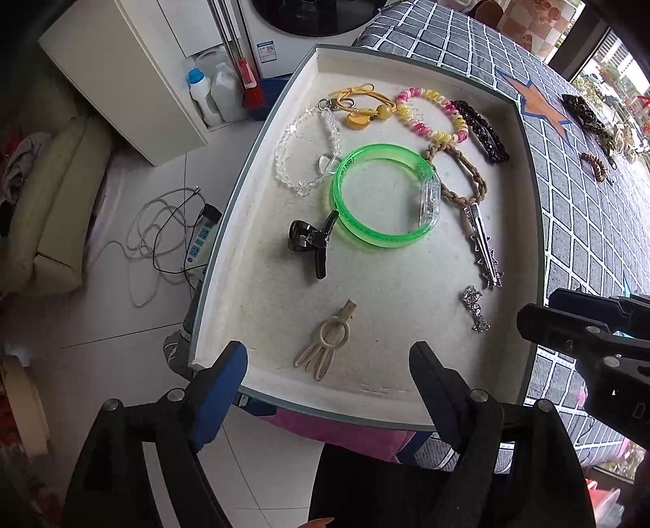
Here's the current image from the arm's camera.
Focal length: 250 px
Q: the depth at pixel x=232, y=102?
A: It's roughly 29.4 in from the lens.
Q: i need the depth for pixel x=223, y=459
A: Looks like 25.6 in.
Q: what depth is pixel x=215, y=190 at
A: Maybe 31.4 in.
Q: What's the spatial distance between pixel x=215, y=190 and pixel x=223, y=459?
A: Straight line: 37.9 in.
